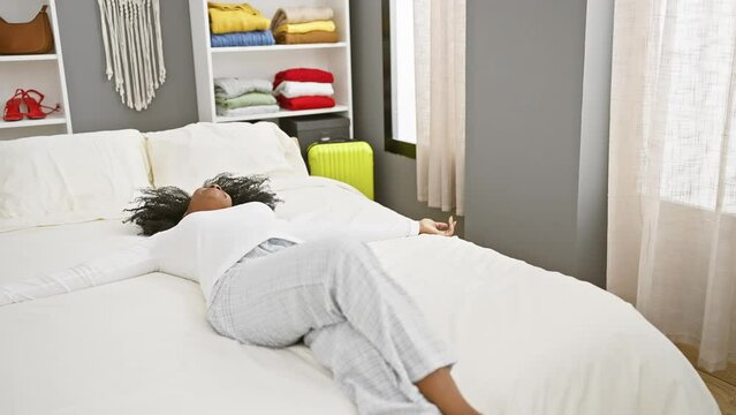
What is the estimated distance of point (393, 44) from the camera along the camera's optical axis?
3449mm

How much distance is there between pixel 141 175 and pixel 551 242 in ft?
5.52

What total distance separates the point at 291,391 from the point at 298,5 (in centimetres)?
278

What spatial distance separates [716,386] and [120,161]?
7.69 feet

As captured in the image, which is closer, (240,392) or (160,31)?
(240,392)

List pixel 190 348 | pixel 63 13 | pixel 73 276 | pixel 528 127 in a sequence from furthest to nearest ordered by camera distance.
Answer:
pixel 63 13, pixel 528 127, pixel 73 276, pixel 190 348

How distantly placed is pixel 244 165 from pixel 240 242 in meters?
1.34

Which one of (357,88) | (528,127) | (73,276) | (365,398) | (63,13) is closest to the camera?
(365,398)

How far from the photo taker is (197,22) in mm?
3215

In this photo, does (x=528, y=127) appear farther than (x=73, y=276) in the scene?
Yes

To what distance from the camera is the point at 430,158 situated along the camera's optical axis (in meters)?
3.12

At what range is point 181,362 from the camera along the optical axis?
1356 mm

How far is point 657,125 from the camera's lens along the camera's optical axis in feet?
6.76

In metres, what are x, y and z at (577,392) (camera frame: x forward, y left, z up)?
(1.34, -0.42, -0.37)

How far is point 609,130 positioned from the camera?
2.26m

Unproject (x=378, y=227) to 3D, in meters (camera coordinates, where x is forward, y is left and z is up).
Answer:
(2.05, -0.03, -0.06)

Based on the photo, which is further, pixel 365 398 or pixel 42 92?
pixel 42 92

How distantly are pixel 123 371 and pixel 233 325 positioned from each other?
245mm

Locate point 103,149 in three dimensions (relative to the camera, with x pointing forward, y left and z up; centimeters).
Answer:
(275, 110, 24)

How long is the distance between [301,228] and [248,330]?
18.9 inches

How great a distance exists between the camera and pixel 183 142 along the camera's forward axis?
290 cm

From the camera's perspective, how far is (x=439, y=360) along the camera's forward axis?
1217 mm

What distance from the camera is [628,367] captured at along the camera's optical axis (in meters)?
1.40
